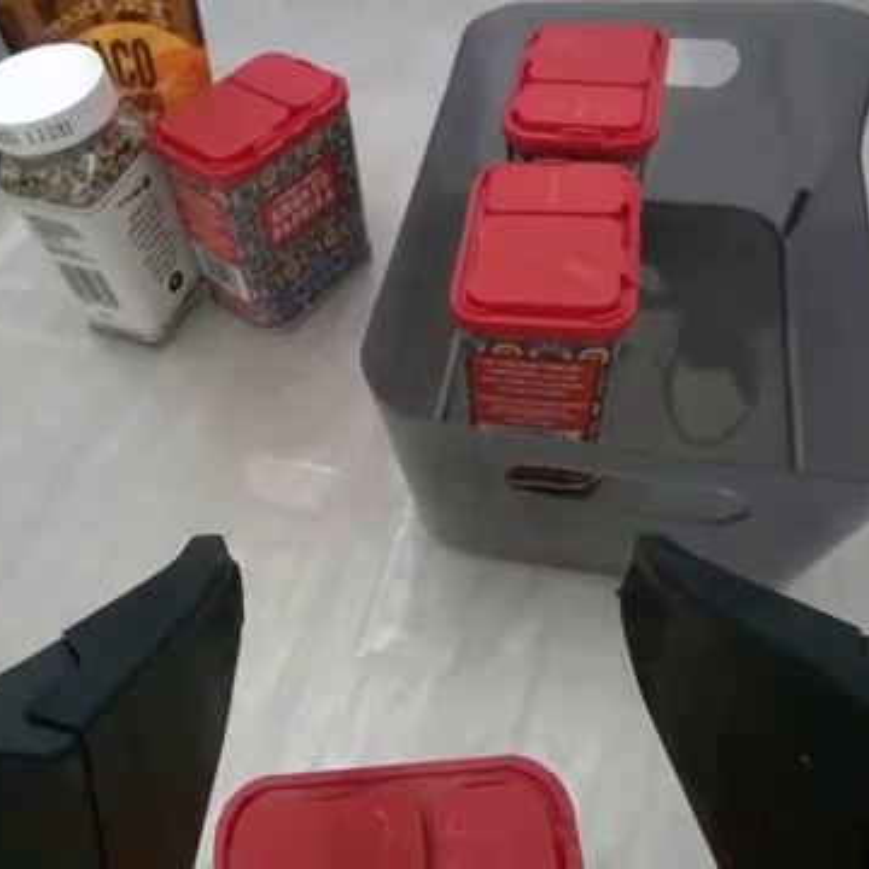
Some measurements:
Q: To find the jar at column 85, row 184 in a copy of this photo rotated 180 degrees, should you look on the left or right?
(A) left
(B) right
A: B
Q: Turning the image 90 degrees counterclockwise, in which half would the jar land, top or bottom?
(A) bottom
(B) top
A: A
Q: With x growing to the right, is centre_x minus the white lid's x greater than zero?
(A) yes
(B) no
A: A
